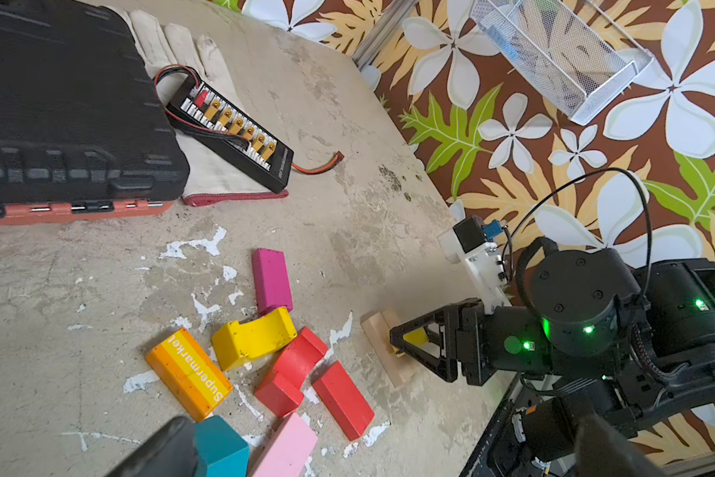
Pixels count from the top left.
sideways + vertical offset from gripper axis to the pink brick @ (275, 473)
7.8 cm left, 18.7 cm down.
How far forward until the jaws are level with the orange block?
14.0 cm.
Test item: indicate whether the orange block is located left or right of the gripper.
Left.
